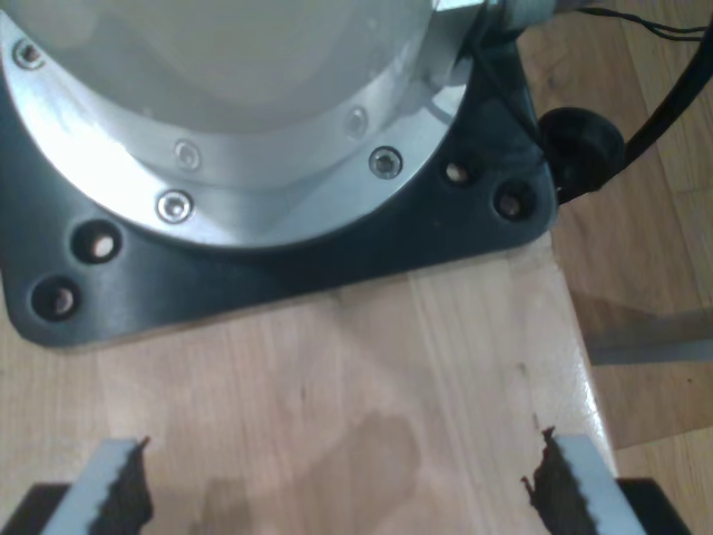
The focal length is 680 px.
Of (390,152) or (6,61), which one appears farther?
(6,61)

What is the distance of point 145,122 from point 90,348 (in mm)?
95

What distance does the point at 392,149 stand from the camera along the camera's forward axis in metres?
0.140

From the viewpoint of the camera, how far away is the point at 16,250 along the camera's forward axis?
0.582 ft

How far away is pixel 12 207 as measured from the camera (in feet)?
0.586

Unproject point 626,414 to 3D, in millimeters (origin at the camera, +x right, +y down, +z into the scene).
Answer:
(387, 203, 986)

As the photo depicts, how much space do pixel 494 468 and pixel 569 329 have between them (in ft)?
0.146

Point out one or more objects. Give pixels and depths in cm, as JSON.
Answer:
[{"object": "black plate", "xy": [280, 269], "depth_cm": 16.5}]

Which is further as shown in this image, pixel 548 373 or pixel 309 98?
pixel 548 373

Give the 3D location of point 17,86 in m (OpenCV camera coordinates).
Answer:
(-0.084, -0.046, 0.168)

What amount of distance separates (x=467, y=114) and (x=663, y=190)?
0.984 m

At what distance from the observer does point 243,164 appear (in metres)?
0.119

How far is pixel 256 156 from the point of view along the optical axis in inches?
4.56

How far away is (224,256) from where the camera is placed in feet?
0.548

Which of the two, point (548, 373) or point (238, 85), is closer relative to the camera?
point (238, 85)

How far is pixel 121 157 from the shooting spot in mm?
138

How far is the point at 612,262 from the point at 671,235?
104 mm

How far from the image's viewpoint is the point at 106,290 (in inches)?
7.05
